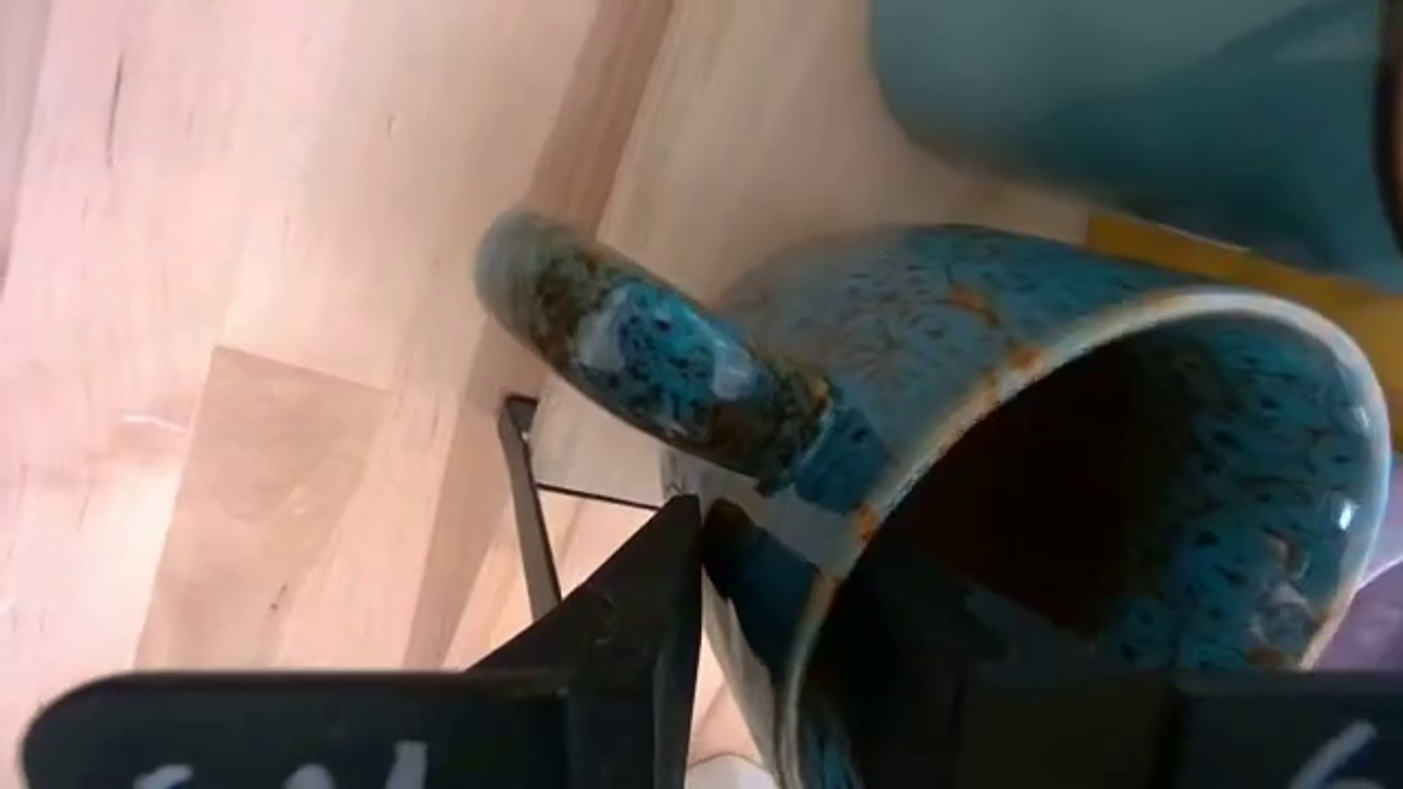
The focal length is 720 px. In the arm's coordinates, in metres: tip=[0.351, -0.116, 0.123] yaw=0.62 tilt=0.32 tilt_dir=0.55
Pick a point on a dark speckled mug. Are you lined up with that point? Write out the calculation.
Dark speckled mug: pixel (1053, 505)
Where the gripper would land: (601, 311)
Gap right in the image ≈ 0.068 m
Gap up in the image ≈ -0.015 m
Image right, in the arm's axes = (cos(yaw), sin(yaw)) = (cos(0.62), sin(0.62)) = (0.814, 0.581)
Image up, in the arm's axes = (-sin(yaw), cos(yaw)) = (-0.581, 0.814)
Move = gap right × image right + gap up × image up = 0.068 × (0.814, 0.581) + (-0.015) × (-0.581, 0.814) = (0.064, 0.027) m
Goal = tip + move = (0.351, -0.116) + (0.064, 0.027) = (0.415, -0.089) m
Distance to move = √(0.064² + 0.027²) = 0.069 m
Lined up (within 0.02 m)? 0.069 ≥ 0.02, so no
